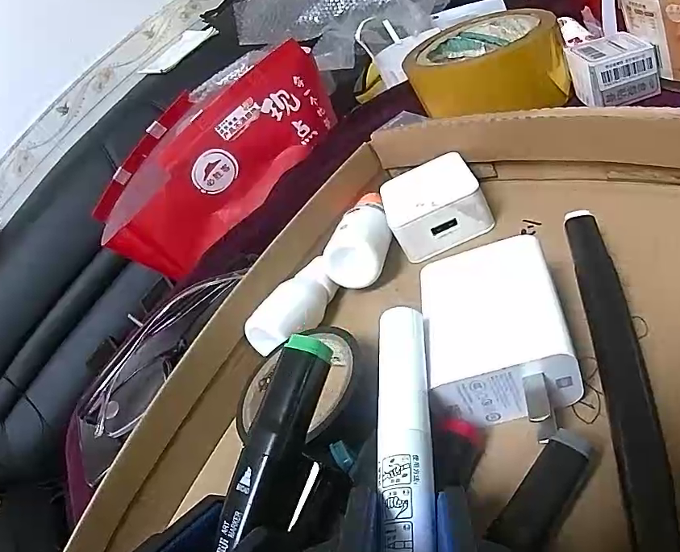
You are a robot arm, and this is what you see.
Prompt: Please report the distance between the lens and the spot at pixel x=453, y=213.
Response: Around 21.4 cm

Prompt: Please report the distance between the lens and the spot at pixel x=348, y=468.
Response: Around 14.6 cm

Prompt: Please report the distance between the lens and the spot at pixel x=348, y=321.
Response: Around 22.4 cm

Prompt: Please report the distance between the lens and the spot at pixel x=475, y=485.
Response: Around 13.4 cm

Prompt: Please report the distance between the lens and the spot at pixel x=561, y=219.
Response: Around 20.1 cm

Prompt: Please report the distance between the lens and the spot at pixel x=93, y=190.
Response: Around 100.8 cm

